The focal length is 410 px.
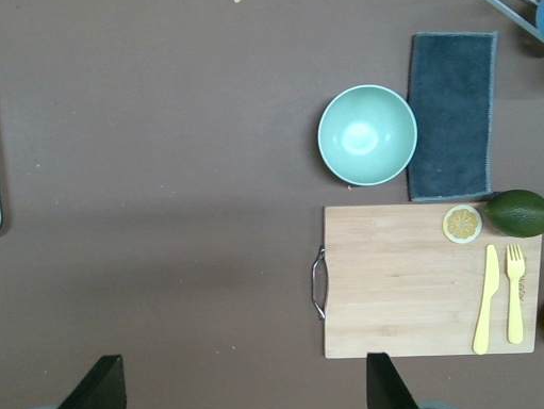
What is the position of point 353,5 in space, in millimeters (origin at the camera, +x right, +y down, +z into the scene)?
(116, -281, 582)

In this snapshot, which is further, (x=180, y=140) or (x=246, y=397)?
(x=246, y=397)

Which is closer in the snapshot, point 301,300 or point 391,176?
point 391,176

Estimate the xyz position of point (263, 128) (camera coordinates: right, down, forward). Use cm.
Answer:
(-1.2, -11.1, 60.1)

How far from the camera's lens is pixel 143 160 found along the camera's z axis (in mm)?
604

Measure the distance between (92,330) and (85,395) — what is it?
0.578 meters

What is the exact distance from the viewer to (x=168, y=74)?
23.26 inches

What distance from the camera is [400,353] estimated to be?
2.072 feet

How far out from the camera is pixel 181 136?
601 millimetres

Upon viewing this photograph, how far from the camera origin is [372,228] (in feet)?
2.001

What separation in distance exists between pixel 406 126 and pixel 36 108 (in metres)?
0.524

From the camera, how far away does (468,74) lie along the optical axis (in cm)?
59.0

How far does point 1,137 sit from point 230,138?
33.4cm

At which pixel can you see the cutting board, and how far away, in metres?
[426, 278], 0.619 metres

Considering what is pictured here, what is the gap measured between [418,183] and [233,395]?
437 millimetres

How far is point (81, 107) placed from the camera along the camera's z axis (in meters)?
0.595

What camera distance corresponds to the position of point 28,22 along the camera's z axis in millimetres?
581
